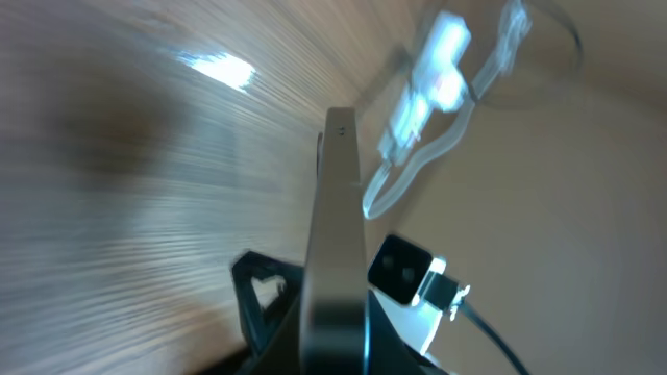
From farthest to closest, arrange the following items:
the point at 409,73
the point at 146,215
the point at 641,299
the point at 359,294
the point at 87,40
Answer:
the point at 641,299 > the point at 409,73 > the point at 146,215 > the point at 87,40 > the point at 359,294

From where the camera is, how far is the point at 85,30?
0.478ft

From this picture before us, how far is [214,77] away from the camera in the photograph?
0.21m

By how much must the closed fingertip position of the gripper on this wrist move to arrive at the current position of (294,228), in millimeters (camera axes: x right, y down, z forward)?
(-48, 16, 322)

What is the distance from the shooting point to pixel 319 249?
2.85 inches

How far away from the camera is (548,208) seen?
2.610 feet

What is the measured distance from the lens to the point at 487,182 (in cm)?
85.7

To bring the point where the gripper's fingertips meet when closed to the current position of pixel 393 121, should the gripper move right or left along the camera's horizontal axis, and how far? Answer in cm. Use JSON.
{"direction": "right", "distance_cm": 8.5}

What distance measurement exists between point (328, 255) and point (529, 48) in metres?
0.92

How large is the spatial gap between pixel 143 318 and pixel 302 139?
207mm

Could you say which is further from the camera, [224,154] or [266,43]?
[224,154]

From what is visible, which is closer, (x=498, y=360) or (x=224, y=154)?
(x=224, y=154)

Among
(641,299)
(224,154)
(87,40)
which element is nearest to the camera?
(87,40)

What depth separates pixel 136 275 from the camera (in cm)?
24.7

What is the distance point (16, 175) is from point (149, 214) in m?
0.08

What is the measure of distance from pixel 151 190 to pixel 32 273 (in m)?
0.07

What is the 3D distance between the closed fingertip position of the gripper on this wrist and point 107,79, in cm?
15.5

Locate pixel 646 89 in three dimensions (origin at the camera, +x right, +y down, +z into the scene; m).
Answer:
(0.648, -0.206, 0.694)

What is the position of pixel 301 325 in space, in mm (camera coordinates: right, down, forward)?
(-6, 25, 62)

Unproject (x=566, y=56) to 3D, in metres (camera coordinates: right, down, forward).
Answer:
(0.516, -0.292, 0.742)

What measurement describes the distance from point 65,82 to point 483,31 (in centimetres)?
62.4

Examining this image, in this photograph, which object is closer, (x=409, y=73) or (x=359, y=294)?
(x=359, y=294)

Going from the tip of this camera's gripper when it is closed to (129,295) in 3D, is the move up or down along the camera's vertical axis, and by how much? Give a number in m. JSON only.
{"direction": "down", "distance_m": 0.047}

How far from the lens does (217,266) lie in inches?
12.80

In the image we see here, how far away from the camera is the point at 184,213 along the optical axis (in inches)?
9.93

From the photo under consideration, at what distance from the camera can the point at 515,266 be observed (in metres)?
0.82

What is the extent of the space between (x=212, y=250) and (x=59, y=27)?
20.7 cm
